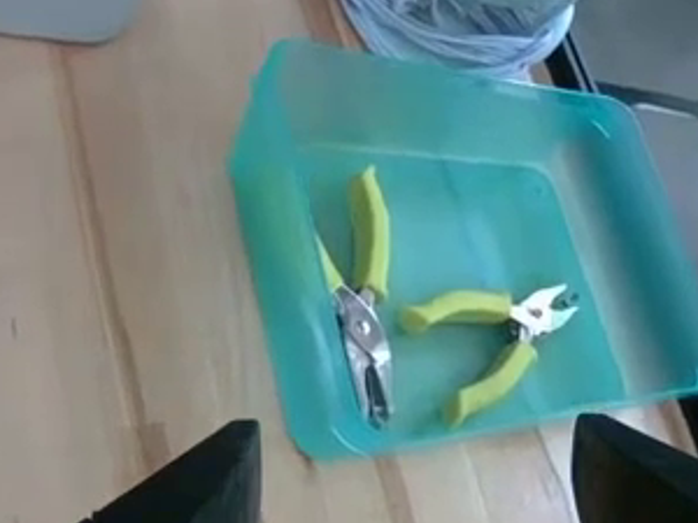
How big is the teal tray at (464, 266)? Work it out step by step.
Physical span ≈ 19.4 cm
Edge pixels: (439, 65), (511, 428)
Apparent span = √((511 − 439)² + (428 − 65)²) = 370 px
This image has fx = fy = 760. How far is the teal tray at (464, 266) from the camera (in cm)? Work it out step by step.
Depth = focal length × physical span ÷ apparent span = 760 × 19.4 ÷ 370 = 39.8 cm
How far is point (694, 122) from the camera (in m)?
2.48
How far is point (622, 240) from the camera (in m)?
0.47
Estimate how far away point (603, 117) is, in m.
0.47
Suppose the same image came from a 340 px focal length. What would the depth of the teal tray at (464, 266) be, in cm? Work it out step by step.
Depth = focal length × physical span ÷ apparent span = 340 × 19.4 ÷ 370 = 17.8 cm
